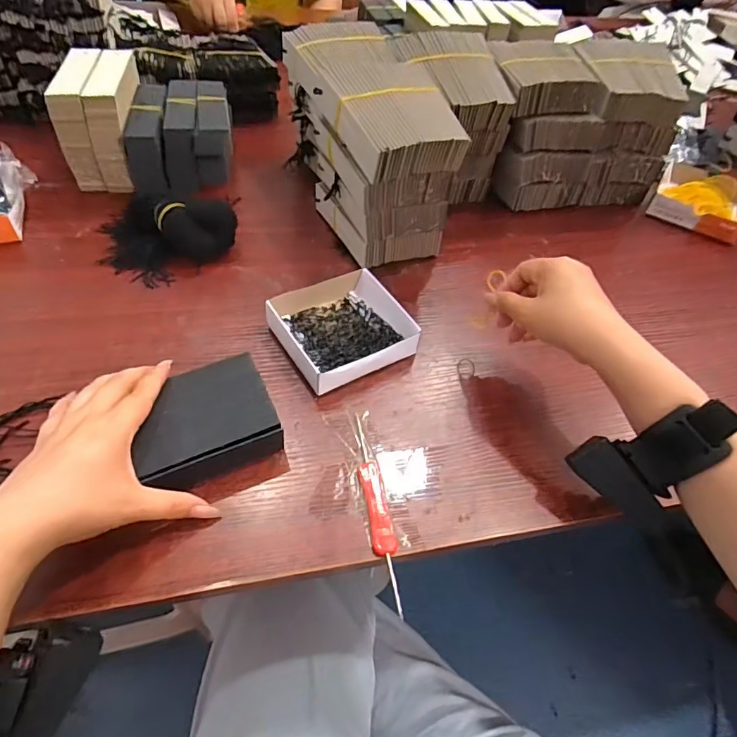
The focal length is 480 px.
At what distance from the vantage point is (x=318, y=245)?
52.5 centimetres

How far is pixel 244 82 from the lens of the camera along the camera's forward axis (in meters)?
0.666

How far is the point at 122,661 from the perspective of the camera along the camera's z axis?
2.841 feet

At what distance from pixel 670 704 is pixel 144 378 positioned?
3.452 ft

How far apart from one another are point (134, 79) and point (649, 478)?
0.672m

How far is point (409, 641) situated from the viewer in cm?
48.0

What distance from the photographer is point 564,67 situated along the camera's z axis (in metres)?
0.534

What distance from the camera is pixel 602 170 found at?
0.587m

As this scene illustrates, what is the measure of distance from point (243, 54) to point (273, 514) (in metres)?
0.670

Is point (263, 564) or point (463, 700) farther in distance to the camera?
point (463, 700)

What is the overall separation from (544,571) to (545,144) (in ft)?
2.705

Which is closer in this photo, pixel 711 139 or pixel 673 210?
pixel 673 210

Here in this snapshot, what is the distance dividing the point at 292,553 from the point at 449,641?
0.781 m

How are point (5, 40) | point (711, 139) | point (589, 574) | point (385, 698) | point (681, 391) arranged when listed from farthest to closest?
point (589, 574) → point (711, 139) → point (5, 40) → point (385, 698) → point (681, 391)

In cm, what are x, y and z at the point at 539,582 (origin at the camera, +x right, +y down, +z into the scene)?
(35.2, 44.1, 98.8)

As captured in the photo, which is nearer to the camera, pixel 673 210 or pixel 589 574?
pixel 673 210

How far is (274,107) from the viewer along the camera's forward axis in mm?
710

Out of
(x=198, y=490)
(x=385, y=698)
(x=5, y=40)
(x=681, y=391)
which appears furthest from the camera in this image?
(x=5, y=40)

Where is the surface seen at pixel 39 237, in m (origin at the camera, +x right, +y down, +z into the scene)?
(-0.343, -0.137, 0.499)

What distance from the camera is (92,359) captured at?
398mm

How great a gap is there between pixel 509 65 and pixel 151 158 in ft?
1.361

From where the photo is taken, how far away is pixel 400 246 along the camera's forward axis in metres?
0.498

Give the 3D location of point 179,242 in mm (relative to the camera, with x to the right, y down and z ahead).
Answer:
(-185, -124, 469)
